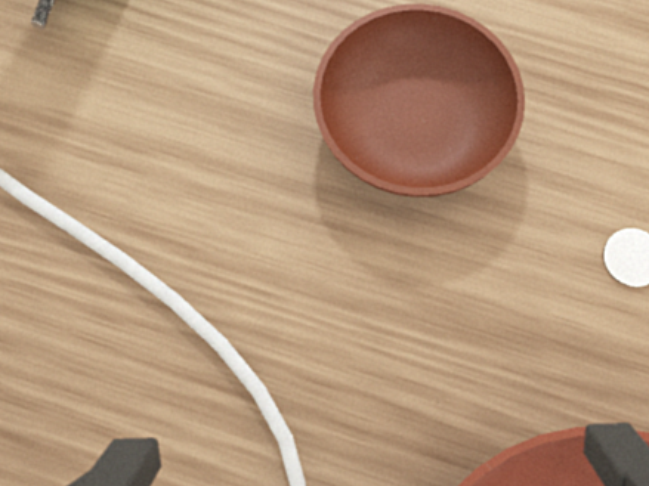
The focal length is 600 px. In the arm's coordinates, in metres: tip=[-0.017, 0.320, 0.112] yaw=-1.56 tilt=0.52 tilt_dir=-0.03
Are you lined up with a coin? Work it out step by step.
Coin: at (633, 257)
Spot straight below the gripper: (366, 435)
Error right in the image ≈ 0.116 m
Error up in the image ≈ 0.070 m
Image right, in the arm's axes = (cos(yaw), sin(yaw)) = (cos(-1.56), sin(-1.56)) = (0.011, -1.000)
Image up, in the arm's axes = (-sin(yaw), cos(yaw)) = (1.000, 0.011)
Move = error right * image right + error up * image up = 0.116 * (0.011, -1.000) + 0.070 * (1.000, 0.011) = (0.071, -0.115) m
Goal = tip + move = (-0.017, 0.320) + (0.071, -0.115) = (0.054, 0.205) m
Length of the move = sqrt(0.071^2 + (-0.115)^2) = 0.135 m
Lined up (within 0.02 m)? 0.135 >= 0.02, so no
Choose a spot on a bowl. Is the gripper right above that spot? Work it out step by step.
Bowl: at (419, 99)
Spot straight below the gripper: (366, 435)
Error right in the image ≈ 0.028 m
Error up in the image ≈ 0.145 m
Image right, in the arm's axes = (cos(yaw), sin(yaw)) = (cos(-1.56), sin(-1.56)) = (0.011, -1.000)
Image up, in the arm's axes = (-sin(yaw), cos(yaw)) = (1.000, 0.011)
Move = error right * image right + error up * image up = 0.028 * (0.011, -1.000) + 0.145 * (1.000, 0.011) = (0.145, -0.026) m
Goal = tip + move = (-0.017, 0.320) + (0.145, -0.026) = (0.128, 0.294) m
Length of the move = sqrt(0.145^2 + (-0.026)^2) = 0.147 m
Lined up (within 0.02 m)? 0.147 >= 0.02, so no
